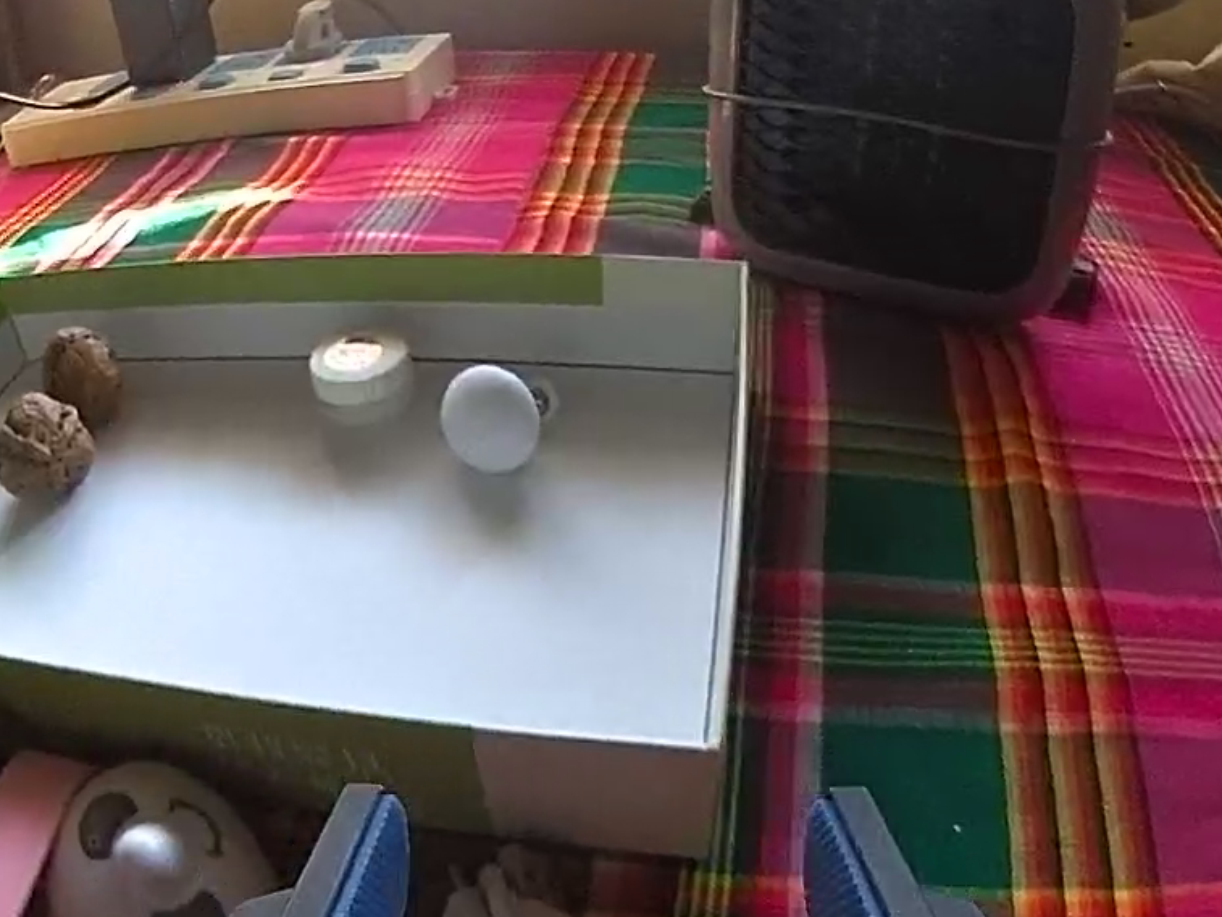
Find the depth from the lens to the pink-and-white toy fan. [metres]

0.145 m.

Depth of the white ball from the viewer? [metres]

0.229 m.

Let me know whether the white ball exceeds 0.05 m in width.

Nope.

